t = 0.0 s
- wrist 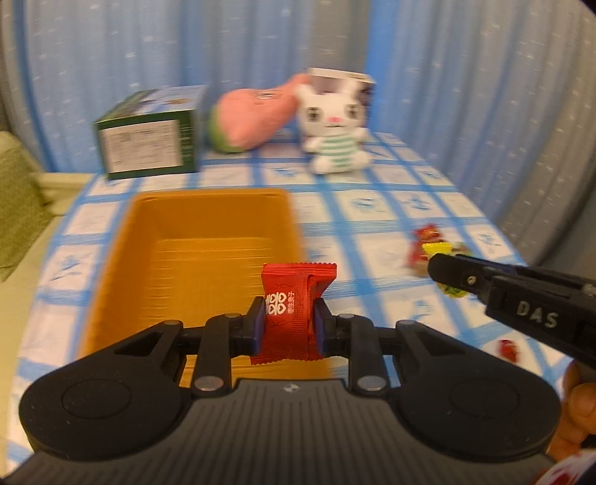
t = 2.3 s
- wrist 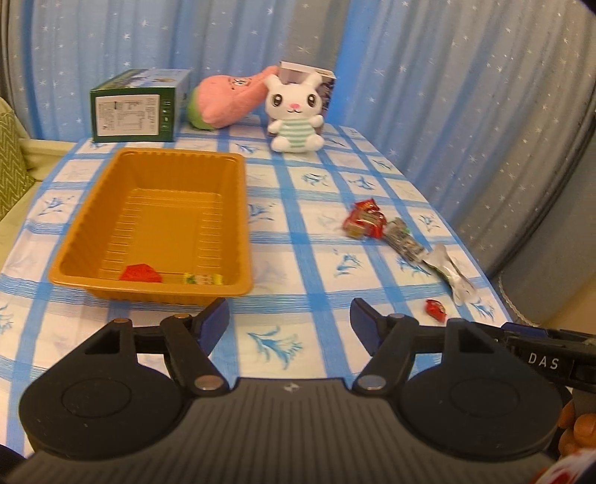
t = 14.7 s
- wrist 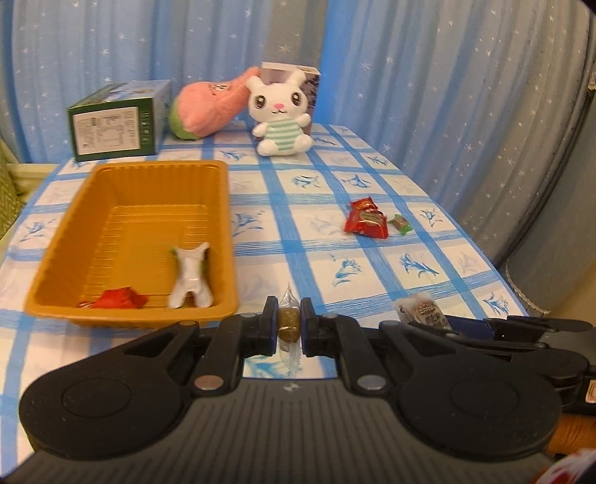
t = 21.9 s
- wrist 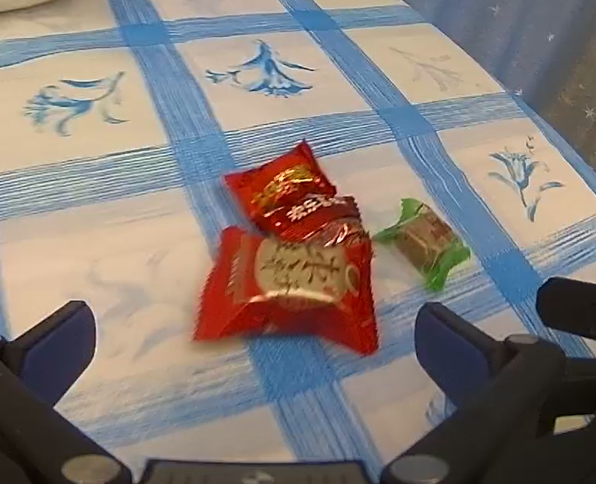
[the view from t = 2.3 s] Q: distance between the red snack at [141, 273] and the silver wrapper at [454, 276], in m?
About 0.440 m apart.
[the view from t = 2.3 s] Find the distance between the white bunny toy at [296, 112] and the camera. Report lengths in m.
The white bunny toy at [296, 112] sits about 0.553 m away.
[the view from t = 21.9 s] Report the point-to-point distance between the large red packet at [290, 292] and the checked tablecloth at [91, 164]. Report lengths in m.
Roughly 0.118 m in a straight line.
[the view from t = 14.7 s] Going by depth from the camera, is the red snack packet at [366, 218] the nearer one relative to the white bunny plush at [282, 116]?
yes
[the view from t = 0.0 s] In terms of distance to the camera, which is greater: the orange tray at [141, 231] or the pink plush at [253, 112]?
Probably the pink plush.
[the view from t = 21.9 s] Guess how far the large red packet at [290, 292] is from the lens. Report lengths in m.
Around 0.200 m.
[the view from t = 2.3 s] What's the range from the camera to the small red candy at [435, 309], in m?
It's 0.343 m away.
